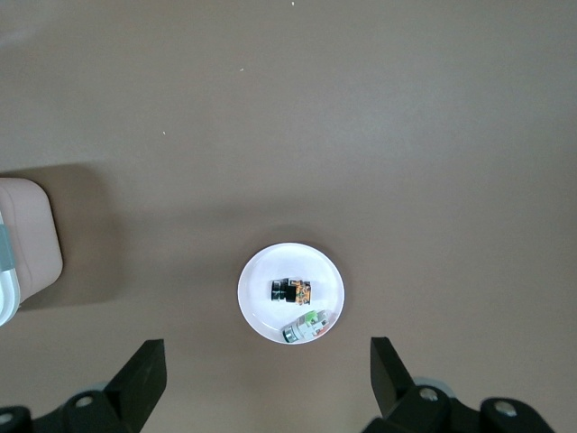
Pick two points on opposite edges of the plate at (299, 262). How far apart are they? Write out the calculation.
Actual size ≈ 18.3 cm
Edge pixels: (238, 294), (343, 294)
Apparent size = 343 − 238 = 105 px
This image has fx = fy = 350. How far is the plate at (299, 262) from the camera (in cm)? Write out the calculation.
Distance from the camera = focal length × actual size / apparent size = 350 × 18.3 / 105 = 61.0 cm
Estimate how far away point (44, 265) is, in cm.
57.9
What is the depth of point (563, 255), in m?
0.579
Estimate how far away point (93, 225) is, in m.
0.623
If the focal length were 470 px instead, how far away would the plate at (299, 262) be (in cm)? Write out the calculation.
Distance from the camera = focal length × actual size / apparent size = 470 × 18.3 / 105 = 81.9 cm
